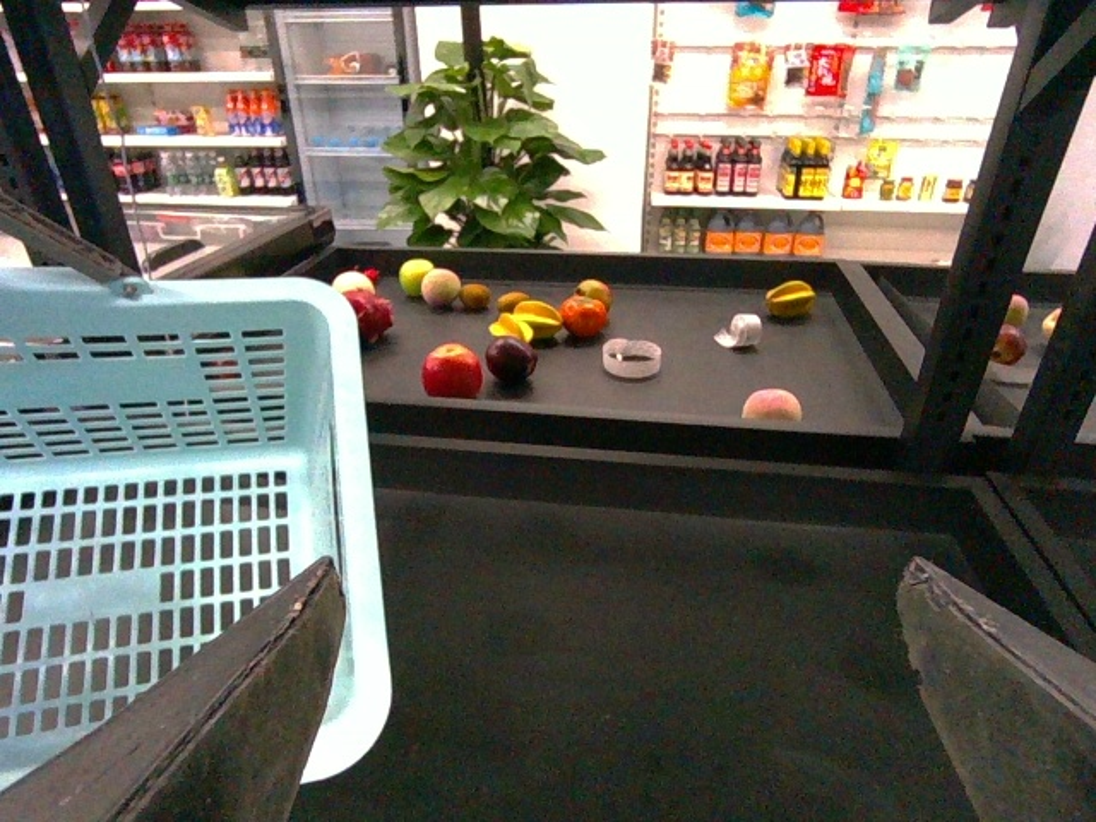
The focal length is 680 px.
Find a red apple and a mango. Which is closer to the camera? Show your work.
Red apple: pixel (451, 369), depth ≈ 105.4 cm
Mango: pixel (536, 310), depth ≈ 127.6 cm
Depths: 105.4 < 127.6
Closer to the camera: red apple
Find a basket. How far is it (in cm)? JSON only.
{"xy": [154, 512], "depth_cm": 50.0}
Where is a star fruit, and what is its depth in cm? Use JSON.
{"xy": [790, 300], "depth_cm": 132.4}
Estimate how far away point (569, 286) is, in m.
1.513
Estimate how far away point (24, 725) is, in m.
0.426
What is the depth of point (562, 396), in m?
1.076
